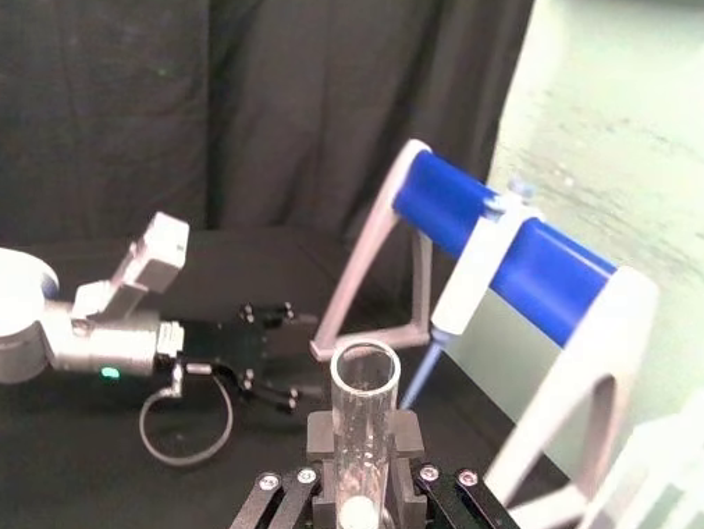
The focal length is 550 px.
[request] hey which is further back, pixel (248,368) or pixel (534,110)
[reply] Pixel (534,110).
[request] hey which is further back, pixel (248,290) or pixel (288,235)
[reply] Pixel (288,235).
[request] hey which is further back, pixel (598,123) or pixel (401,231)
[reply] Pixel (401,231).
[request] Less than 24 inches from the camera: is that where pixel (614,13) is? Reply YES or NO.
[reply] NO.
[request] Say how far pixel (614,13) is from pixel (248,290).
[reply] 26.0 inches.
